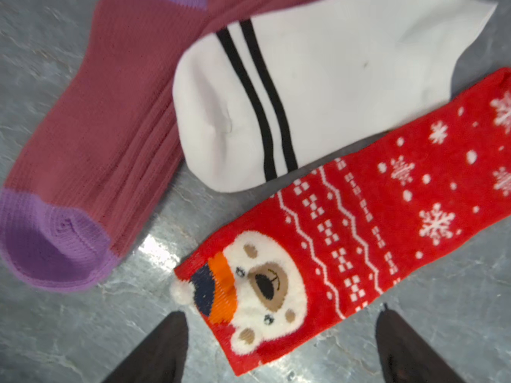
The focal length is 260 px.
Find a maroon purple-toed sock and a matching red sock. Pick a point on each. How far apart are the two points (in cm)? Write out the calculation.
Maroon purple-toed sock: pixel (114, 122), depth: about 13.1 cm
Matching red sock: pixel (382, 209), depth: about 15.3 cm
Difference across the image: about 15.3 cm
Depth difference = 15.3 - 13.1 = 2.2 cm
Distance = sqrt(difference across the image^2 + depth difference^2) = sqrt(15.3^2 + 2.2^2) = 15.5 cm
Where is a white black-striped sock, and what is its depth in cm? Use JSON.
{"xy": [303, 87], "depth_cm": 14.9}
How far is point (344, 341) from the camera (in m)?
0.163
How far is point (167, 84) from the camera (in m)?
0.132
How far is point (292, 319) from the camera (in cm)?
14.9
